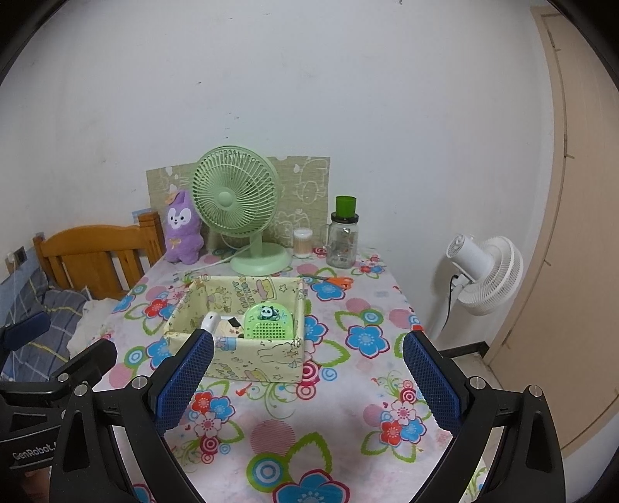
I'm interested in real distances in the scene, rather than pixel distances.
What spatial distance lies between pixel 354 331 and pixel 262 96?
2.109ft

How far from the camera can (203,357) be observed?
95 millimetres

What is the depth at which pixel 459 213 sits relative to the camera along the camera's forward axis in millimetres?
726

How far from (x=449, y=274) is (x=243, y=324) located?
0.83m

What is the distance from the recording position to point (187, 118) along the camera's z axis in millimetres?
542

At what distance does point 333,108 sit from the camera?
0.56 m

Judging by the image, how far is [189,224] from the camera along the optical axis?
2.019 feet

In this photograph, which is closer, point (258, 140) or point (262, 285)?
point (262, 285)

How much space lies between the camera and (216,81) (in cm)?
49.5

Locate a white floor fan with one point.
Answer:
(486,271)

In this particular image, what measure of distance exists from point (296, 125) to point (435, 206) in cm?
52.2

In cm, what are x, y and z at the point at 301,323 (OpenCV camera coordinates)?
(-0.9, 7.8, 31.0)

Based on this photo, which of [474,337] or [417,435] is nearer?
[417,435]

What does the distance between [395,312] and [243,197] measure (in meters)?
0.40

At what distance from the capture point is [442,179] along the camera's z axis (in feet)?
2.19

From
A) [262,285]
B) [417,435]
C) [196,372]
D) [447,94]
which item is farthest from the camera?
[447,94]

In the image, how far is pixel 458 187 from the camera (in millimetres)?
681

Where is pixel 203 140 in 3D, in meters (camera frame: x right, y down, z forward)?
(-0.307, -0.367, 0.583)
